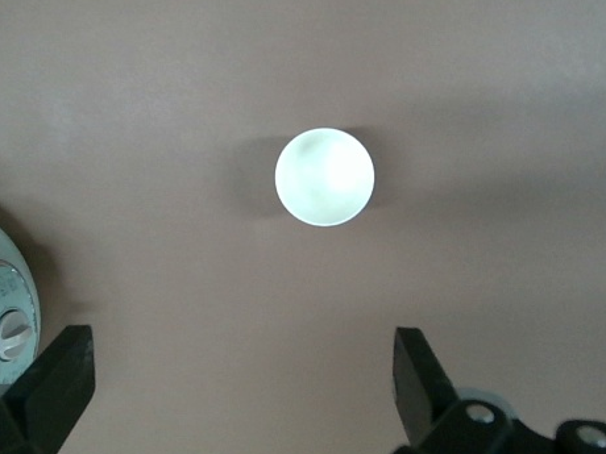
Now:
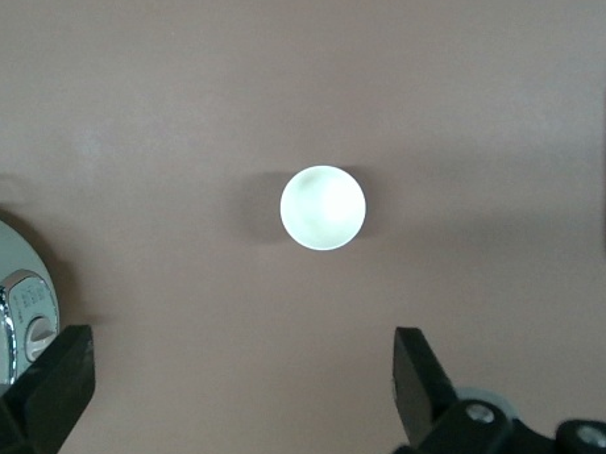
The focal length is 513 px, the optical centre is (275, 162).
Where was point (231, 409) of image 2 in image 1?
[233, 398]
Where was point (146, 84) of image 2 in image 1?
[120, 43]
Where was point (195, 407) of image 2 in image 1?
[194, 397]
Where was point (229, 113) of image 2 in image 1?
[216, 72]
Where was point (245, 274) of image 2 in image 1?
[242, 252]
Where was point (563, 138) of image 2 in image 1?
[603, 86]
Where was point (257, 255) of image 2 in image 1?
[255, 232]
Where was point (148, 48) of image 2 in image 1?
[119, 0]
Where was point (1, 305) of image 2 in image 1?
out of view
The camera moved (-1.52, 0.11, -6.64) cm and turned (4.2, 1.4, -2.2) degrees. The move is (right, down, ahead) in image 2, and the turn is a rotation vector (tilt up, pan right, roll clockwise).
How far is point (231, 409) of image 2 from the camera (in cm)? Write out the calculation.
Same point in image 1: (233, 398)
Lens distortion: small
With the camera's turn undone = (233, 398) rotated by (-4.2, -1.4, 2.2) degrees = (208, 444)
Disparity in y = 444 - 409 = 35 px
Pixels from centre = 444 - 162 = 282 px
Depth = (focal length * move down - pixels from centre * move ahead) / disparity = (513 * 0.11 - 282 * (-6.64)) / 35 = (56.43 - (-1872.48)) / 35 = 1928.91 / 35 = 55.1 cm
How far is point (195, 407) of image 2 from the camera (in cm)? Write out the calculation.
Same point in image 1: (194, 397)
Lens distortion: small
With the camera's turn undone = (194, 397) rotated by (-4.2, -1.4, 2.2) degrees = (168, 442)
Disparity in y = 442 - 407 = 35 px
Pixels from centre = 442 - 162 = 280 px
Depth = (focal length * move down - pixels from centre * move ahead) / disparity = (513 * 0.11 - 280 * (-6.64)) / 35 = (56.43 - (-1859.2)) / 35 = 1915.63 / 35 = 54.7 cm
